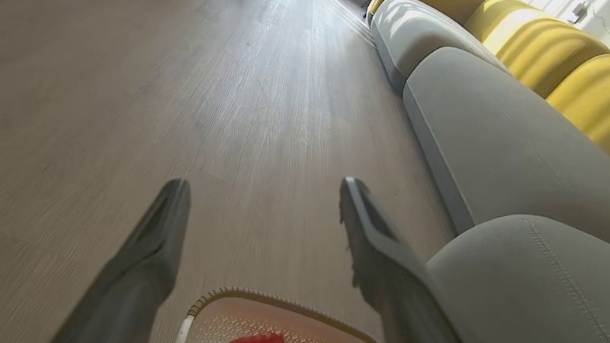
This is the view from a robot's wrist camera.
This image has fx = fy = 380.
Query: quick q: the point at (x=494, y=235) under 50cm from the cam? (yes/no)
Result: No.
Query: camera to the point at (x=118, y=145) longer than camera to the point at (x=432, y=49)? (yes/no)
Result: No.
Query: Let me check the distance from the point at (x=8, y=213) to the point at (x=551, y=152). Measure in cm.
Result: 117.0cm.
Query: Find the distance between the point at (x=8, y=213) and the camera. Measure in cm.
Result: 55.4cm.
